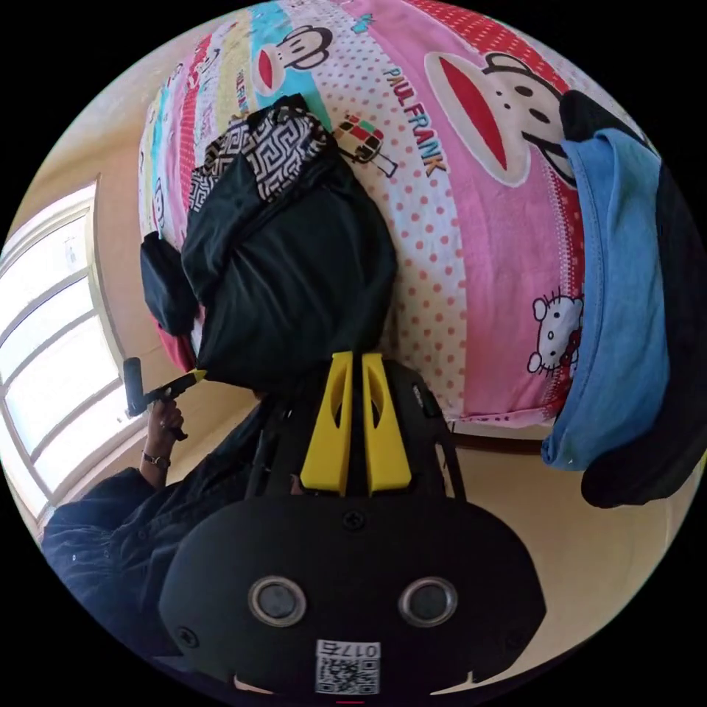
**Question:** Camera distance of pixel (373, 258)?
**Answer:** Roughly 21.8 cm.

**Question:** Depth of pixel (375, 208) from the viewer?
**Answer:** About 19.9 cm from the camera.

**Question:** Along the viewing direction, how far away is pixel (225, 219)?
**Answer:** Looks like 25.9 cm.

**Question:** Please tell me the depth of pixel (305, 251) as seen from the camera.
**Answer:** I'd estimate 24.0 cm.

